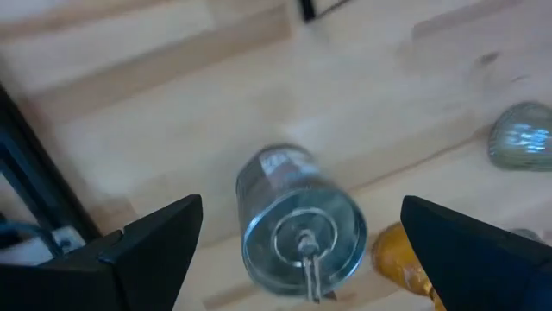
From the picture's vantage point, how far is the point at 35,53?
19.1 centimetres

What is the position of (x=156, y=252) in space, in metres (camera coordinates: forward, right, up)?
(0.074, -0.033, -0.025)

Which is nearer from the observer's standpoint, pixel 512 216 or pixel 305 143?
pixel 305 143

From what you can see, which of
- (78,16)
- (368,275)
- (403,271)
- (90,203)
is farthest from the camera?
(368,275)

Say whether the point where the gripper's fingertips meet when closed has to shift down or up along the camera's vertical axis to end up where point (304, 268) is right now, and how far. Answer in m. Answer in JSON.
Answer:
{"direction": "down", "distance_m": 0.048}

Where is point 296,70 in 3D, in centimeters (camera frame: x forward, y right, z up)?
(22.3, 1.4, 7.0)

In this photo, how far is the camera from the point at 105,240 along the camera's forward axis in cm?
6.8

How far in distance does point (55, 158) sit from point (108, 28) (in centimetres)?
10.7

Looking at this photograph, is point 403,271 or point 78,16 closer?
point 78,16

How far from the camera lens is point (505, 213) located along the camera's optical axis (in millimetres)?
307

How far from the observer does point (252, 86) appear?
0.221m

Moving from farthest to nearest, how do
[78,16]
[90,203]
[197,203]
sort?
[90,203]
[78,16]
[197,203]

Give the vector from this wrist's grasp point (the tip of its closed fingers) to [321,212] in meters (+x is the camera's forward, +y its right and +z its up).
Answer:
(0.055, 0.015, -0.013)

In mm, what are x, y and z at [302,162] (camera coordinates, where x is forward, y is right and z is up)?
(198, 17, -3)

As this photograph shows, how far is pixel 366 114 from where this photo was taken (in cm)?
24.4

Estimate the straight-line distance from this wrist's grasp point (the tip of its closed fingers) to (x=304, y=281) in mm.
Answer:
86

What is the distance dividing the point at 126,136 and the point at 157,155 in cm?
2.7

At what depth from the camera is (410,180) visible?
27.3cm

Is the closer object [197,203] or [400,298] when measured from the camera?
[197,203]

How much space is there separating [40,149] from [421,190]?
33.2cm

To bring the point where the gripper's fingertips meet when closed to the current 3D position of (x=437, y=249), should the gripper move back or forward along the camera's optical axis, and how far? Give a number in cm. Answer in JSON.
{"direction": "back", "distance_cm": 2.3}

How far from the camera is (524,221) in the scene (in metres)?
0.315

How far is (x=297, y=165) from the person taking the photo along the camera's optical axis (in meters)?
0.191

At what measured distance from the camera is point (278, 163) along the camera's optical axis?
0.196m

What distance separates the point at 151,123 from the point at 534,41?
0.339m

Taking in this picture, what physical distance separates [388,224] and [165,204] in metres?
0.216

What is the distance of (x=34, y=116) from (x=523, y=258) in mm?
277
